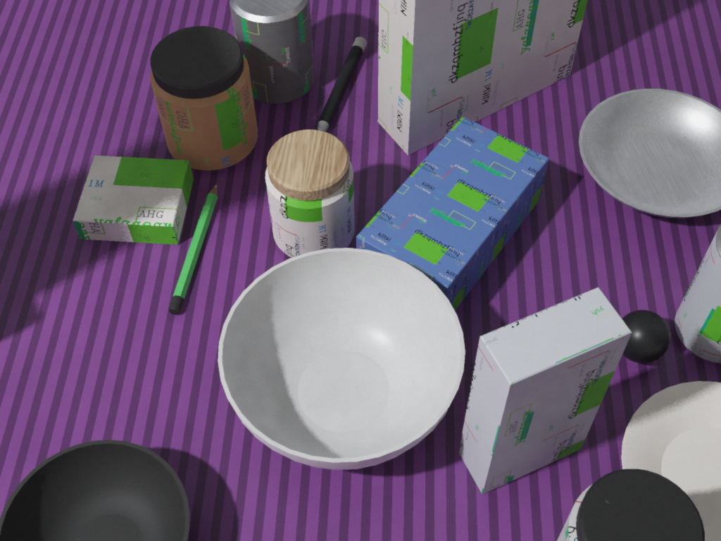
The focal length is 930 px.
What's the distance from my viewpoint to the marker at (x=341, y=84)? It's 932 mm away.
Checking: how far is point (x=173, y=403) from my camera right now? 745 mm or so.
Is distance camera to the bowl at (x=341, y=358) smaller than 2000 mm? yes
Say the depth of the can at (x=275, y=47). Somewhere near 870 mm.
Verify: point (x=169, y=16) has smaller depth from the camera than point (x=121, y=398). no
